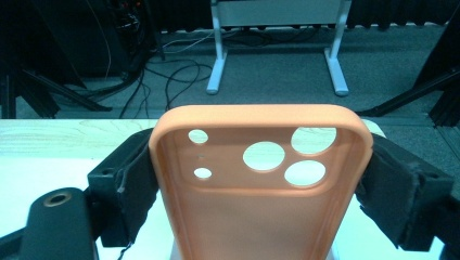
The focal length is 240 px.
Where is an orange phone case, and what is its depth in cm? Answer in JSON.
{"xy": [247, 213], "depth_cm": 9.8}
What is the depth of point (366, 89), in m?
1.36
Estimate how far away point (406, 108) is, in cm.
122.9
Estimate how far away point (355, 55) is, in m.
1.60
